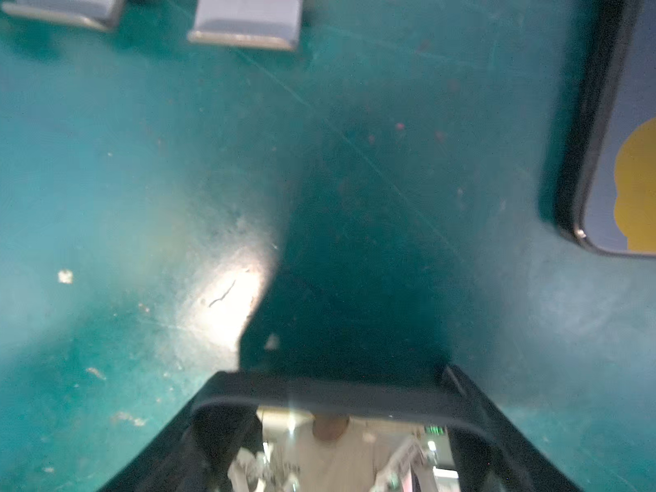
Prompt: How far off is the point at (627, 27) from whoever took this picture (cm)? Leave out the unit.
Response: 6.0

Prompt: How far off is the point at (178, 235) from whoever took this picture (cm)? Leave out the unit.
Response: 9.2

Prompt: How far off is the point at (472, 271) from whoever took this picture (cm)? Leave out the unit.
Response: 8.6

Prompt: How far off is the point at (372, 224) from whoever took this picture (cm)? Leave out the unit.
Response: 8.5

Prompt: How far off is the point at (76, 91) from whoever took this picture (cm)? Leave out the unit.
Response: 8.1

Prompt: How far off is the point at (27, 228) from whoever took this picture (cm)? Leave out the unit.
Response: 9.7

